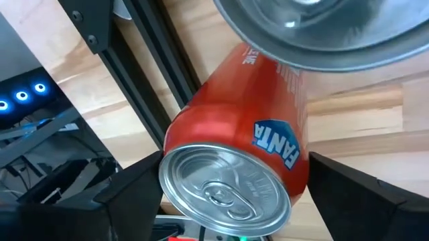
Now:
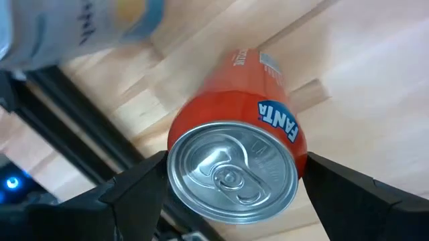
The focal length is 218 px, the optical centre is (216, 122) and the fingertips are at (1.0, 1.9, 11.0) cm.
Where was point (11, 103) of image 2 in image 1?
[102, 43]
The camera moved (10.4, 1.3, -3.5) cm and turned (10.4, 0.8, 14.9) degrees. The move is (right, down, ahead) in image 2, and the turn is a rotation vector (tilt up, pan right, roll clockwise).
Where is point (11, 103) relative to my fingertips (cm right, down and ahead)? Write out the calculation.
Match in image 1: (102, 43)
Lens distortion: small
Without the rotation = (102, 43) rotated by (-10.4, -0.8, -14.9) degrees = (91, 115)
Parallax in x = 91 - 11 = 80 px
Pixels from centre = 91 - 216 = -125 px
Depth = (focal length × move right - pixels from centre × move ahead) / parallax = (218 × 10.4 - (-125) × (-3.5)) / 80 = (2267.2 - 437.5) / 80 = 1829.7 / 80 = 22.9 cm
Right of the camera ≈ -21.8 cm
Down from the camera ≈ -2.1 cm
Offset = (right, down, depth) - fingertips = (-21.8, -2.1, 22.9) - (1.0, 1.9, 11.0) = (-22.8, -4.0, 11.9) cm
Would the fingertips close on that exact spot? no
